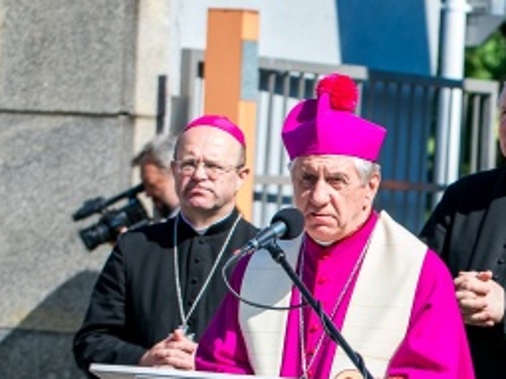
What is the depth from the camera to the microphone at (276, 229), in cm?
1010.0
